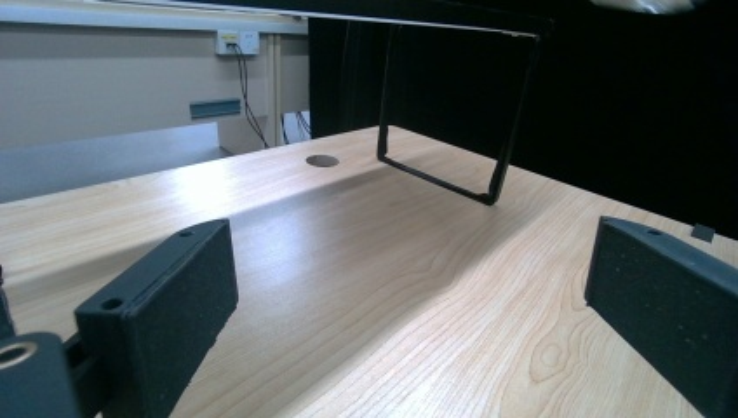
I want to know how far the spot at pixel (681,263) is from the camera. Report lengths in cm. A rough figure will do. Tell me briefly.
7 centimetres.

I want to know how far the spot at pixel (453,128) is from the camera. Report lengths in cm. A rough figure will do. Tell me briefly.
152 centimetres.

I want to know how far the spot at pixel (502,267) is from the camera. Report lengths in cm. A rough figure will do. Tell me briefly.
42 centimetres.

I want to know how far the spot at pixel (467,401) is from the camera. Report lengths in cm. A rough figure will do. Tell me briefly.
27 centimetres.

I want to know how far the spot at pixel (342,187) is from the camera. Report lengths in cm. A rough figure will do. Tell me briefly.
58 centimetres.

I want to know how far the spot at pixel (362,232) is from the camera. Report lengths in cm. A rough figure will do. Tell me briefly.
46 centimetres.

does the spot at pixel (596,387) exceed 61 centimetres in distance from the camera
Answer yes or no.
No

